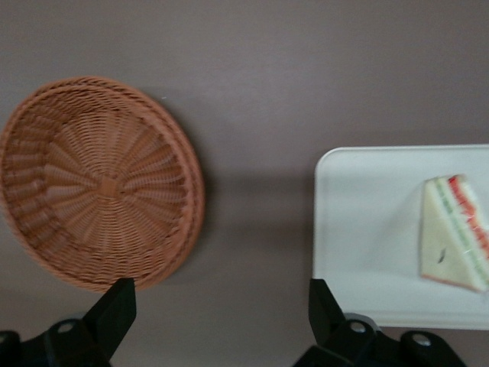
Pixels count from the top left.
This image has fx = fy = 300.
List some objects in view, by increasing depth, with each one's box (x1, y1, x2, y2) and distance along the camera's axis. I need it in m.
1. white tray: [313, 145, 489, 330]; 0.411 m
2. brown wicker basket: [0, 76, 204, 291]; 0.431 m

